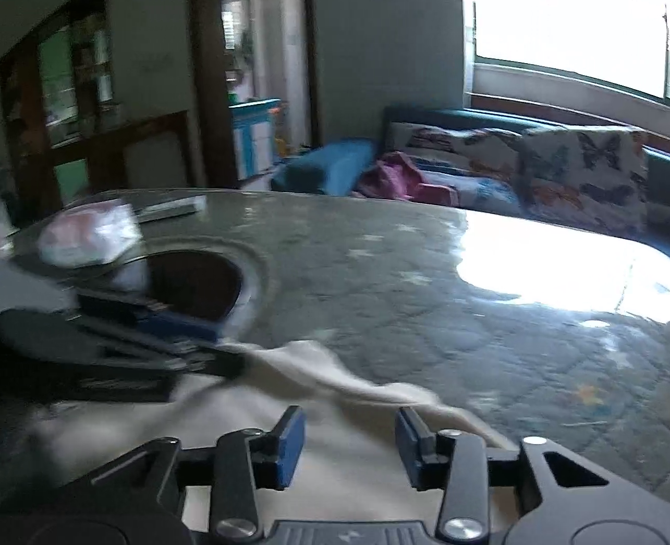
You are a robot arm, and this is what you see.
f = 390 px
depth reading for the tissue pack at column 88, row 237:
41.6 cm
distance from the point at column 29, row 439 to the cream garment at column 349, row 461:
21.4 cm
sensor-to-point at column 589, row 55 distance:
187.3 cm
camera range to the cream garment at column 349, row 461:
17.1 cm
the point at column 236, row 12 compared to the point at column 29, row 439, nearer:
the point at column 29, row 439
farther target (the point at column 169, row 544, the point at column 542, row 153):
the point at column 542, row 153
